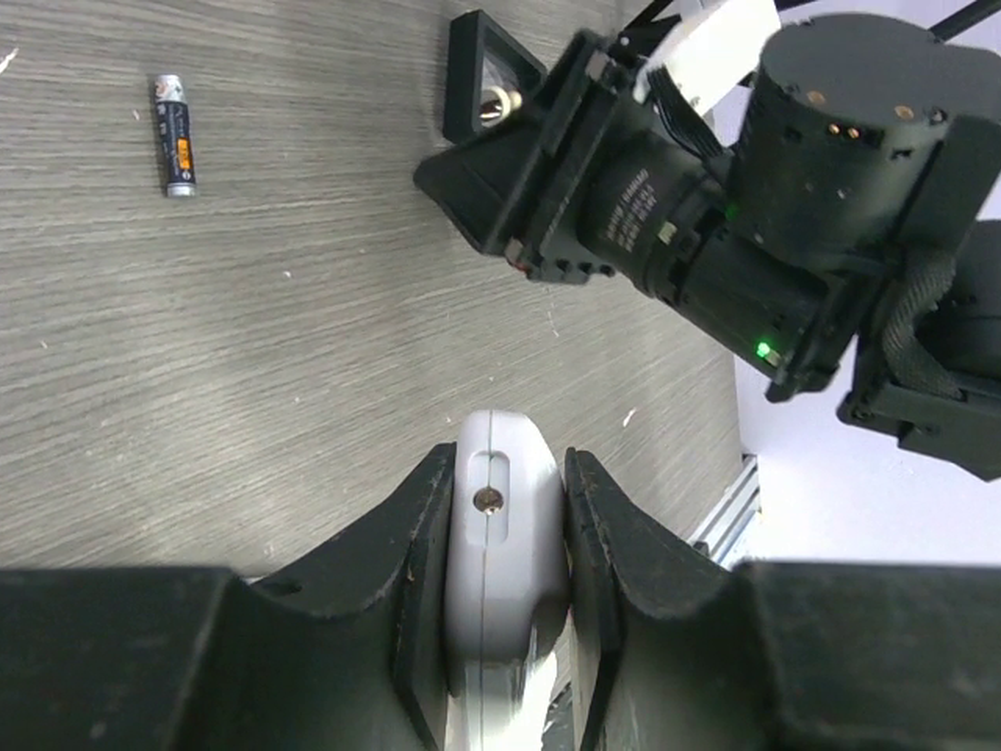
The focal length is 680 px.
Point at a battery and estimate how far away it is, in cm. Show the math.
Location: (168, 89)
Edges: (167, 76), (182, 195)
Apparent size = sqrt((182 - 167)**2 + (195 - 76)**2) = 120 px
Actual size ~ 4.2 cm
Distance = focal length * actual size / apparent size = 680 * 4.2 / 120 = 23.8 cm
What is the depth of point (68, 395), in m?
0.215
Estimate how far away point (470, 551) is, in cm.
10.8
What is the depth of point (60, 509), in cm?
21.3
